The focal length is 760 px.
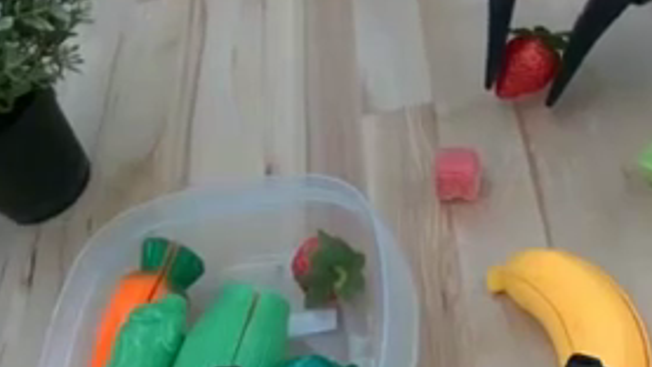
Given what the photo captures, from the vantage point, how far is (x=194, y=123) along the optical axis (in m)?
0.51

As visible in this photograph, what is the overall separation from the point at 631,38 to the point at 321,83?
0.19m

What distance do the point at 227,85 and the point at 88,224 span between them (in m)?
0.13

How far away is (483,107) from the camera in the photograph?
0.44 meters

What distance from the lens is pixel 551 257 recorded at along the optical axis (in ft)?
1.10

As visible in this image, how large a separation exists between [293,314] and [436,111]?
0.15 metres

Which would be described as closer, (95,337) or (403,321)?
(403,321)

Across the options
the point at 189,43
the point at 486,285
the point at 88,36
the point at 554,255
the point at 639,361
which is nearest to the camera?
the point at 639,361

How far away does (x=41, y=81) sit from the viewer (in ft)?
1.30

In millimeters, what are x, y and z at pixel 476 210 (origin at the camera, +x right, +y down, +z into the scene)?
(78, 15, 397)

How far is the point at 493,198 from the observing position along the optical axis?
39.9 cm

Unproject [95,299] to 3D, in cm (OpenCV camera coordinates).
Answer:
(-11.5, 5.9, 37.7)

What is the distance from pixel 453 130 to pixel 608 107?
84 mm

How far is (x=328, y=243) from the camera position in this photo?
0.36 m

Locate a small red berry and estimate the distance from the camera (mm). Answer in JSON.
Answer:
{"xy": [328, 267], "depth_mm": 356}

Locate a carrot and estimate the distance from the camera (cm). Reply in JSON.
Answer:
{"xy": [125, 299], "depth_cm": 36.3}

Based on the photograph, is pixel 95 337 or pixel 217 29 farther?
pixel 217 29

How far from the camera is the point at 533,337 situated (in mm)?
341

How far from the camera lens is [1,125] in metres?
0.42
